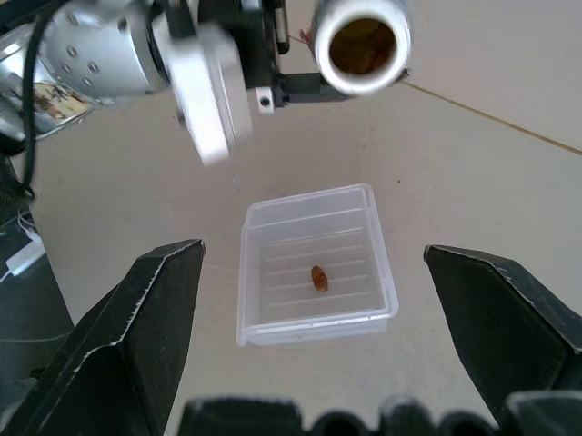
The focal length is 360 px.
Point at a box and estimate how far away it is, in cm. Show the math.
Location: (282, 295)
Endpoints: (240, 274), (385, 256)
Size in the image = √((385 − 240)² + (274 − 256)²) = 146 px
True size ≈ 11.0 cm
Depth = focal length × true size / size in the image = 360 × 11.0 / 146 = 27.1 cm
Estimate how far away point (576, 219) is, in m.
0.25
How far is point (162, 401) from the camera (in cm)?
7.0
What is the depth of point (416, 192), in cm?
29.4
